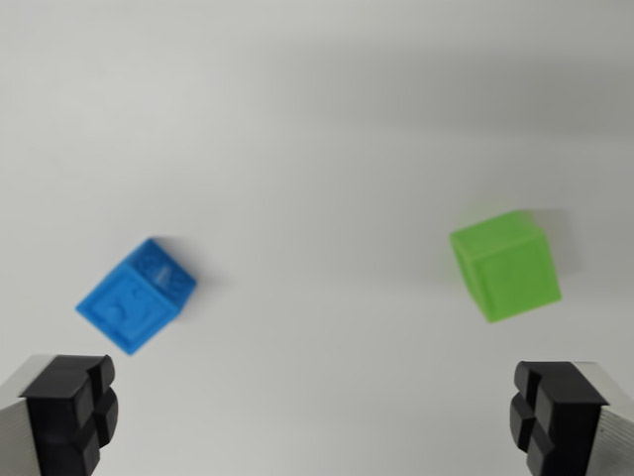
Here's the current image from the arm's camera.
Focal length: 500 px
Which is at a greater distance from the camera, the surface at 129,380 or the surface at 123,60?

The surface at 129,380

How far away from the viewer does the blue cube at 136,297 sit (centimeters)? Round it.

Approximately 36 cm

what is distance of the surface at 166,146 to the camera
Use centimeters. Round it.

Approximately 38 cm

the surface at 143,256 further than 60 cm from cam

No

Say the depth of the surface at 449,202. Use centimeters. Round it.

Approximately 39 cm

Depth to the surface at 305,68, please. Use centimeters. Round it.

Approximately 36 cm

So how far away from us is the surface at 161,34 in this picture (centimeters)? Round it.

Approximately 35 cm

